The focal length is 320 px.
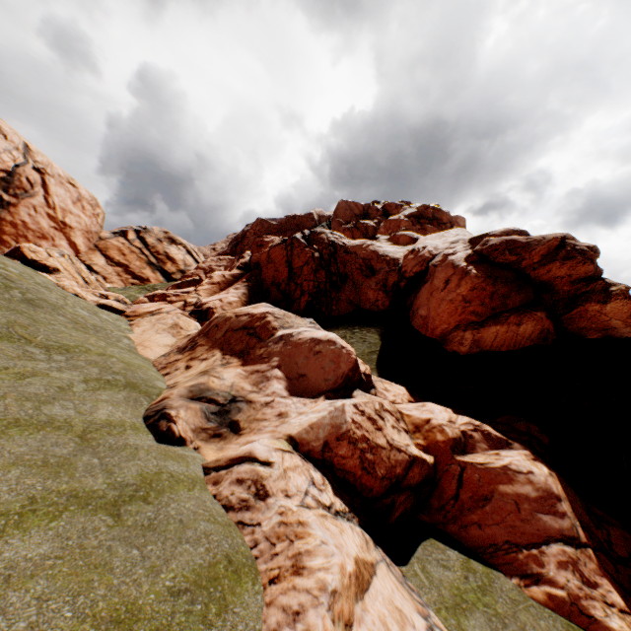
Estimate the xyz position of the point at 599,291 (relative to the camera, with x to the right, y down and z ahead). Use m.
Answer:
(19.38, -1.65, 21.50)

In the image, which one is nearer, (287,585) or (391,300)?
(287,585)

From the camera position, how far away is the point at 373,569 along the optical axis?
28.1 feet

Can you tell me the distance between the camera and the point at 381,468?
11.9 m

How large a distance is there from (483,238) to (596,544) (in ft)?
75.3

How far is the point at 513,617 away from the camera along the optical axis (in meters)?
10.0

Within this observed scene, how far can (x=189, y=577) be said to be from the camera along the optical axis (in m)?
6.46

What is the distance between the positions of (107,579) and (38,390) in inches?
286

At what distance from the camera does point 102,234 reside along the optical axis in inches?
2042

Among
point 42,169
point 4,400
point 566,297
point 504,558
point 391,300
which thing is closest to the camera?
point 4,400

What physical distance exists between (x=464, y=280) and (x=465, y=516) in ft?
55.6

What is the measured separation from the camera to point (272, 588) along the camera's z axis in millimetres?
6848

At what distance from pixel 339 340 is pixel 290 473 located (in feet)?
23.9

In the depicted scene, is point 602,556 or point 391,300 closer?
point 602,556

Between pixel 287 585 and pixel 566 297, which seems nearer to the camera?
pixel 287 585

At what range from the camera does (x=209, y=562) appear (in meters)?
6.91

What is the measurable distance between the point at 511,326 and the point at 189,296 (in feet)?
103

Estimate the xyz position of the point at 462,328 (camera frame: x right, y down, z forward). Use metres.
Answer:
(11.39, 1.03, 24.39)

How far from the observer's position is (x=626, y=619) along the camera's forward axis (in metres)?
10.3

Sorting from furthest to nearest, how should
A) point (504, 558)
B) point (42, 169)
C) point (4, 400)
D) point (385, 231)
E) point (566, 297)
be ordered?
point (385, 231), point (42, 169), point (566, 297), point (504, 558), point (4, 400)

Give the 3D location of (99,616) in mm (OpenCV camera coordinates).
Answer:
(-3647, 5076, 5316)

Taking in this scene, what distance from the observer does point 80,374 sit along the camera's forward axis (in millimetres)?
12539

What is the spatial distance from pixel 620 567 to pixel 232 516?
15168 millimetres
